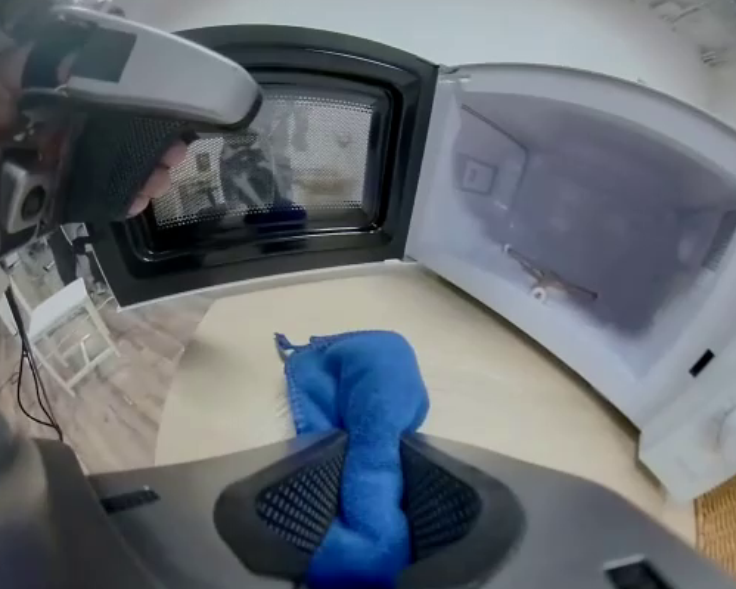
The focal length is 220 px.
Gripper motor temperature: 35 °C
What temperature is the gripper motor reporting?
35 °C
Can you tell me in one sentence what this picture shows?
A gripper holds a blue cloth over a pale tabletop in front of an open white microwave, with another gripper-like device at the upper left and a white chair in the background.
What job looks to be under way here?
Wiping out a microwave, it seems
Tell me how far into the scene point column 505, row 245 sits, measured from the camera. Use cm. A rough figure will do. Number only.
34
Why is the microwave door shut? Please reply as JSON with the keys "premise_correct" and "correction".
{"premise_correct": false, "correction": "The microwave door is not shut; it is wide open."}
